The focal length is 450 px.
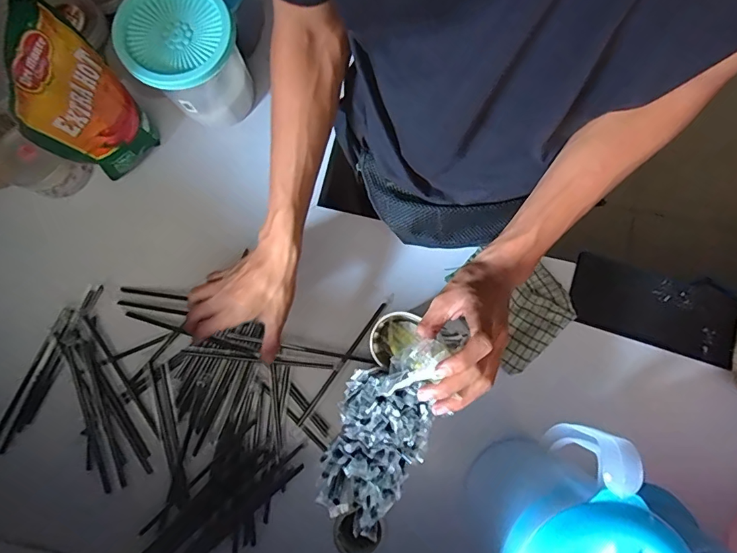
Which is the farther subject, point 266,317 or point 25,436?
point 25,436

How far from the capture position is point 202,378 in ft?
2.004

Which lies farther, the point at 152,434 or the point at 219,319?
the point at 152,434

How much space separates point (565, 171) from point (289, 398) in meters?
0.438

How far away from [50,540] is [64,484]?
6.3cm

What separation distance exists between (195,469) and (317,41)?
528mm

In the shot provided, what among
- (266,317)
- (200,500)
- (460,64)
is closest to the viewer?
(460,64)

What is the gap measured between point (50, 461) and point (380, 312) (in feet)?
1.513

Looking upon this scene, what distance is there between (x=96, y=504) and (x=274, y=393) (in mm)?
253

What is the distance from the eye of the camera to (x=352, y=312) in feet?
2.038

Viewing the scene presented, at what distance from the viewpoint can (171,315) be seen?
62.4 centimetres

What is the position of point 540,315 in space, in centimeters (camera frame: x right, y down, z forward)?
(23.5, 5.1, 60.0)

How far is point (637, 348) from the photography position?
61.4cm

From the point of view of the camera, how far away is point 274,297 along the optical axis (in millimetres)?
511

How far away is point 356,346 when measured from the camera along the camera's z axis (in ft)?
2.025

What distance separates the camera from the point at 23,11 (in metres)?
0.436

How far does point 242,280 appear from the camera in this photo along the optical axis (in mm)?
509

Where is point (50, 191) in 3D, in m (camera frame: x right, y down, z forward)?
(-0.429, -0.118, 0.631)

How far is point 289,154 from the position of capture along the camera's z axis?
463mm

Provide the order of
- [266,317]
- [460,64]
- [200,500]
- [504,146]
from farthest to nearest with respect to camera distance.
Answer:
[200,500]
[266,317]
[504,146]
[460,64]

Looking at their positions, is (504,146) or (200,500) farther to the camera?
(200,500)

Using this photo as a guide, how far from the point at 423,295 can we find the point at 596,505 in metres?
0.329

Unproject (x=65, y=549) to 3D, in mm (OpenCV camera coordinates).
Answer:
(-373, 335, 609)
